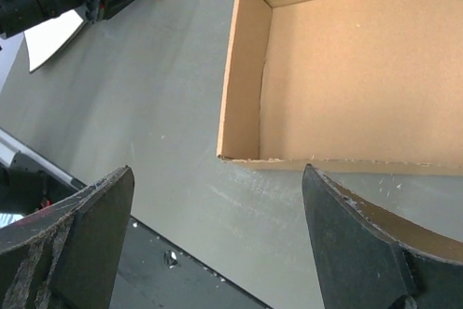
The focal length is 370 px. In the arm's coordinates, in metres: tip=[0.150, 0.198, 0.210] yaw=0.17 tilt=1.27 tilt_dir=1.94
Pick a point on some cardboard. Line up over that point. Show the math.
Cardboard: at (371, 65)
Going straight down, the gripper lands at: (344, 216)
Offset right in the image ≈ 0.039 m
Offset up in the image ≈ 0.131 m
Image right, in the arm's axes = (cos(yaw), sin(yaw)) = (cos(0.17), sin(0.17)) = (0.986, 0.169)
Image up, in the arm's axes = (-sin(yaw), cos(yaw)) = (-0.169, 0.986)
Move = offset right * image right + offset up * image up = 0.039 * (0.986, 0.169) + 0.131 * (-0.169, 0.986) = (0.016, 0.136) m
Target = tip + move = (0.150, 0.198) + (0.016, 0.136) = (0.166, 0.334) m
Length of the move = sqrt(0.016^2 + 0.136^2) = 0.137 m
Lined up before moving (within 0.02 m)? 0.137 >= 0.02, so no
